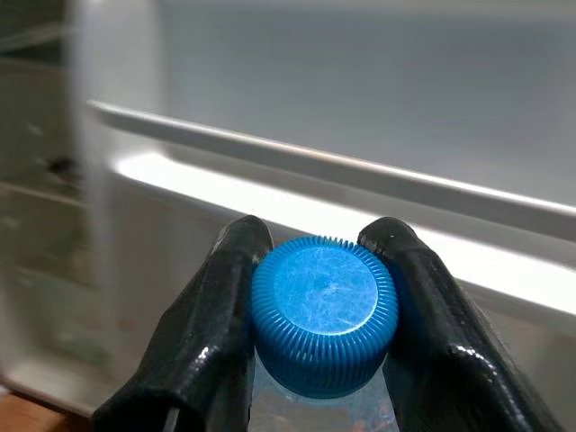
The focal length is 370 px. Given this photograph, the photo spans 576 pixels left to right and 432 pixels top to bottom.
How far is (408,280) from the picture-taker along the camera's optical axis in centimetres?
7.0

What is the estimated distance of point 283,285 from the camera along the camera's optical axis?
0.229 feet

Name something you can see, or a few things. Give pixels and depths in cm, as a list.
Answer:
- cap [324,311]: 6.7 cm

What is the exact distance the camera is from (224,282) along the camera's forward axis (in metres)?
0.07

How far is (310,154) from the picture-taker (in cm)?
18.0

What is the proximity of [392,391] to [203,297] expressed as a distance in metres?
0.04

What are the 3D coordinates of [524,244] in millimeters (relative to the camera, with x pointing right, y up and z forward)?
(108, -14, 164)

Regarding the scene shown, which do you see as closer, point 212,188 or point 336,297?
point 336,297

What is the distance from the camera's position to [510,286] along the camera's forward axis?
15.9 centimetres

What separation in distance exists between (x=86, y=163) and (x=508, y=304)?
0.27 m

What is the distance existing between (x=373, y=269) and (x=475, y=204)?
0.10 metres

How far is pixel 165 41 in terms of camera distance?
0.825 feet

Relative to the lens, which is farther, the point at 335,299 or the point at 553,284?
the point at 553,284

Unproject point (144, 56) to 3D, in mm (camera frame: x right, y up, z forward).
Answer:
(-103, 114, 259)

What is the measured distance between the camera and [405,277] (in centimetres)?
7.1

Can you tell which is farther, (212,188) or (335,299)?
(212,188)

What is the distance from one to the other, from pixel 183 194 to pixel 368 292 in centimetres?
17.8

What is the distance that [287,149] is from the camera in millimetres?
184
